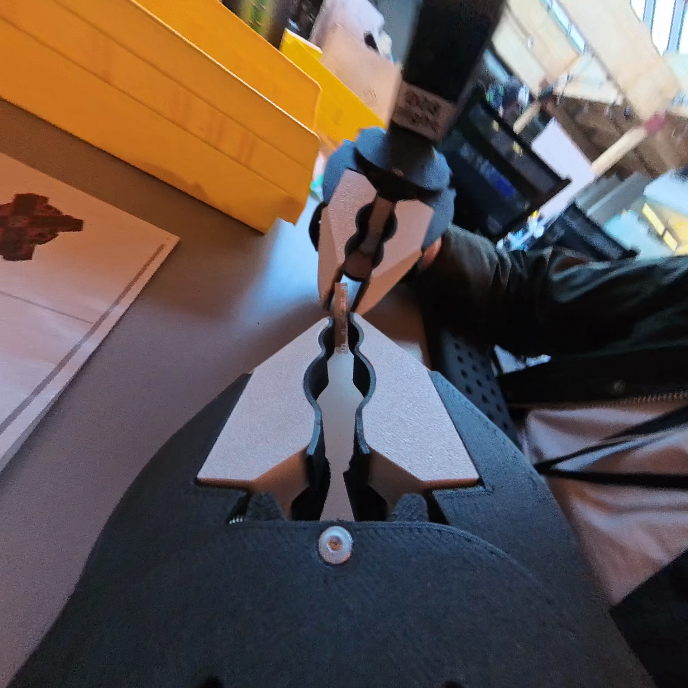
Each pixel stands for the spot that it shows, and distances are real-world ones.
spatial distance the point at (657, 1) to the point at (367, 86) ... 286 inches.
the point at (384, 46) distance to camera ... 116 inches.
greater camera distance (the point at (108, 22), the point at (367, 86)) ... The point at (367, 86).
distant one of the point at (209, 663), the point at (657, 1) ... The point at (657, 1).
Distance (the point at (569, 208), the point at (384, 46)) ... 115 inches.
the point at (569, 208) depth ... 55 inches.
the point at (654, 399) depth (from camera) ... 11 inches.
